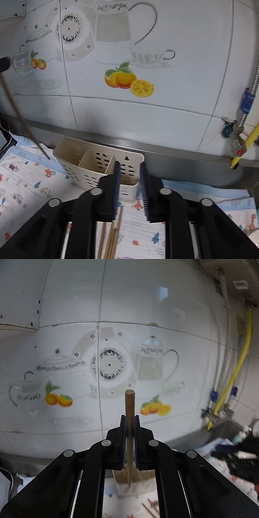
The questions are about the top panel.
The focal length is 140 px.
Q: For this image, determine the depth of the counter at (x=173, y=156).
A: 32.1 centimetres, roughly.
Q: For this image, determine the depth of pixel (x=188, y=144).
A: 31.5 centimetres, roughly.
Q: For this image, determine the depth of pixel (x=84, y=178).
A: 28.3 centimetres, roughly.
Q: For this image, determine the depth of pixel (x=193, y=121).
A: 27.3 centimetres, roughly.
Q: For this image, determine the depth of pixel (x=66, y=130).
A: 38.1 centimetres, roughly.
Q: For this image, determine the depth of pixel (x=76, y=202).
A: 6.5 centimetres, roughly.
